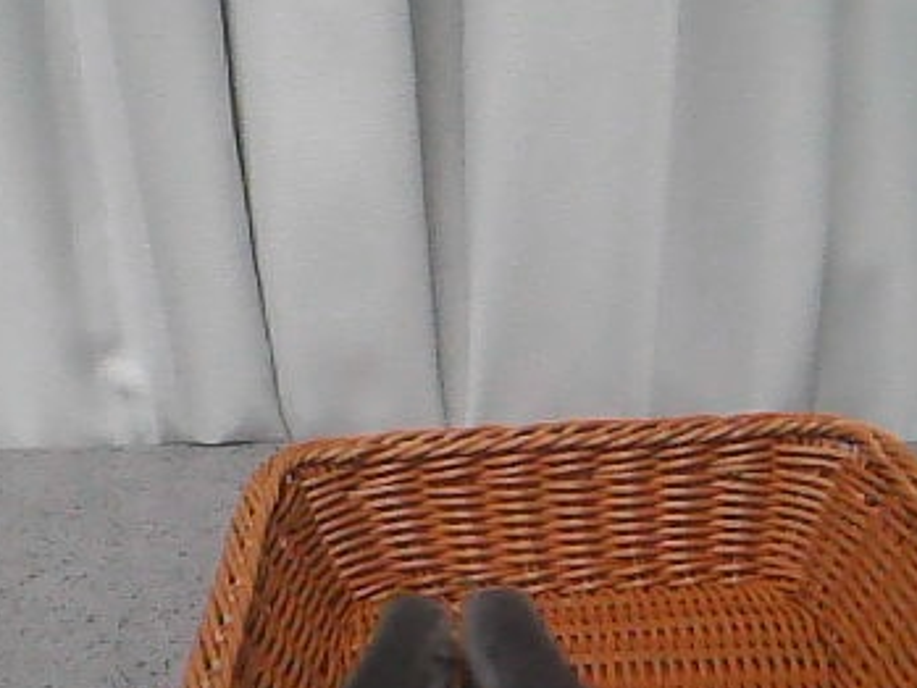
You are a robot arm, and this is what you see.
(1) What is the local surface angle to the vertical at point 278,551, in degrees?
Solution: 23 deg.
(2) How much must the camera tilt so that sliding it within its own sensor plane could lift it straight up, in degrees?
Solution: 22 deg.
